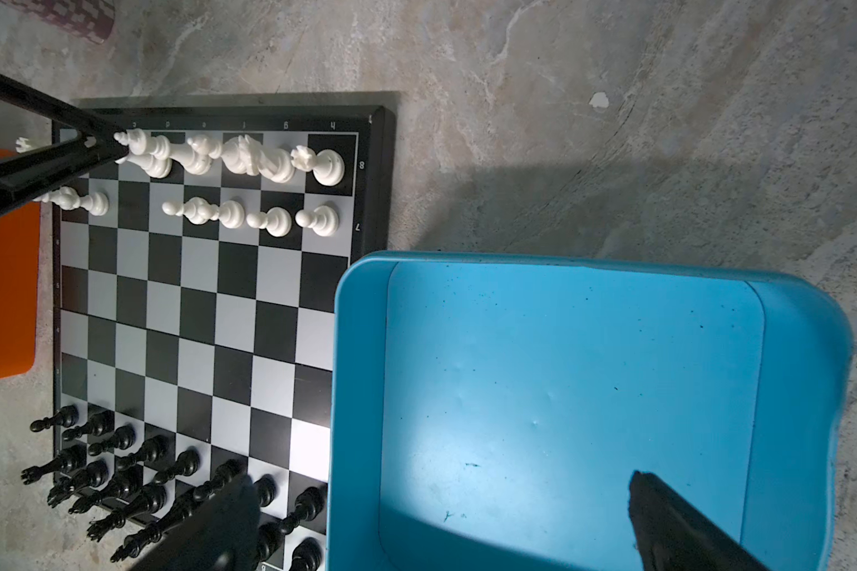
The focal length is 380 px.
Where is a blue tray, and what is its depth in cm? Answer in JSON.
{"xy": [528, 377], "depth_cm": 19.8}
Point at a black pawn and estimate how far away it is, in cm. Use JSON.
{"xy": [123, 437], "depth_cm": 26.9}
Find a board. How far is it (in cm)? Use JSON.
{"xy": [194, 312], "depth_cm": 24.9}
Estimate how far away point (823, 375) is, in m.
0.122
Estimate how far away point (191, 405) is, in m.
0.255
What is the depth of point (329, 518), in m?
0.173
